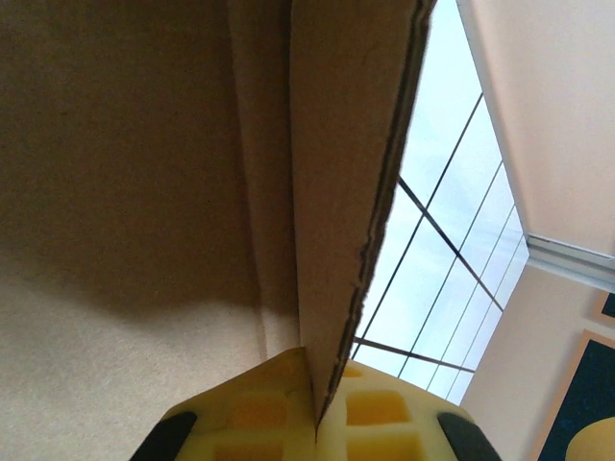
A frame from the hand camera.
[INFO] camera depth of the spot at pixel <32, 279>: 10.4 cm
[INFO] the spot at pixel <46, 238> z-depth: 10.3 cm
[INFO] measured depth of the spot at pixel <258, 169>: 14.6 cm
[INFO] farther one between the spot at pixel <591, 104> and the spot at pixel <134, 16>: the spot at pixel <591, 104>
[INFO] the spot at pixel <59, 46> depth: 9.2 cm
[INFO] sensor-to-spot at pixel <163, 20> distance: 10.6 cm
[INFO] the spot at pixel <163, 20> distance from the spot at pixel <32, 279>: 8.1 cm
